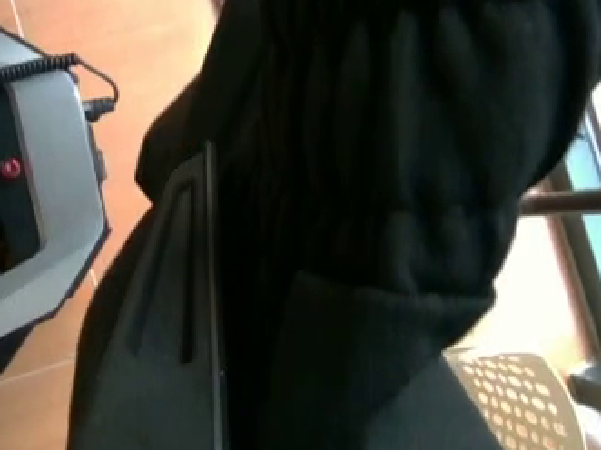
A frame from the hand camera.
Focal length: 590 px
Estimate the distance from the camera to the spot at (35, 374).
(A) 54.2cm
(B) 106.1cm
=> B
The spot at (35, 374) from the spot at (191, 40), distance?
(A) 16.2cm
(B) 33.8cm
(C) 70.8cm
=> C
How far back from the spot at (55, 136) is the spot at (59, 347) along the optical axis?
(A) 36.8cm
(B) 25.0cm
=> B
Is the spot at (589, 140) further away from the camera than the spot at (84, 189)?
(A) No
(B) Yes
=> B
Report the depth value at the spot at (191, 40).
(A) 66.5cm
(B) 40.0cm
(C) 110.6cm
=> C
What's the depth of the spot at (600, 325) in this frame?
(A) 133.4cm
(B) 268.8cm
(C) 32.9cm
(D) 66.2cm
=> A
